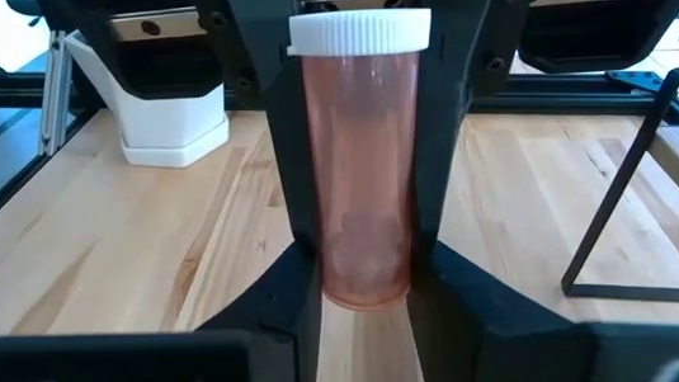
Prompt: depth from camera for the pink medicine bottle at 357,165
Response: Approximately 84 millimetres.

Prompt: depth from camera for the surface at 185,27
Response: Approximately 130 millimetres.

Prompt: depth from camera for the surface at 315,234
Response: Approximately 94 millimetres.

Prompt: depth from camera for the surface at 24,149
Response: Approximately 477 millimetres.

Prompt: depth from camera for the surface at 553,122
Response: Approximately 512 millimetres.

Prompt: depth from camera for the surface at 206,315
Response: Approximately 310 millimetres.

